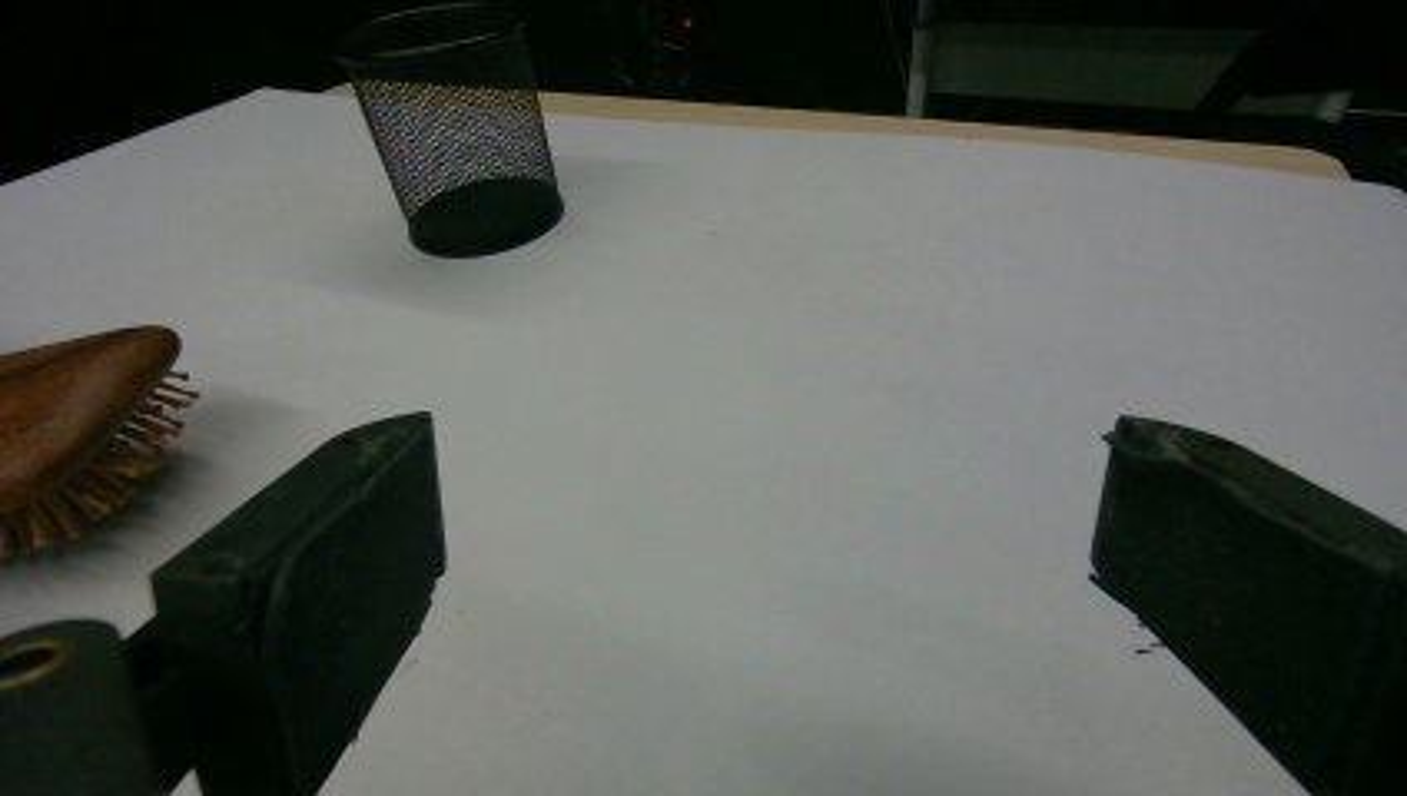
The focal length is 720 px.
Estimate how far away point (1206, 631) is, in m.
0.076
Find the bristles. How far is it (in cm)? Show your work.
Pixel: (97, 462)
Edges: (90, 462), (124, 503)
Span in the image = sqrt((124 - 90)^2 + (503 - 462)^2) = 53 px
Physical span ≈ 1.6 cm
Depth = focal length * physical span / span in the image = 720 * 1.6 / 53 = 21.7 cm
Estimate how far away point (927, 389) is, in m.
0.256
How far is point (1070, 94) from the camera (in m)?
1.423
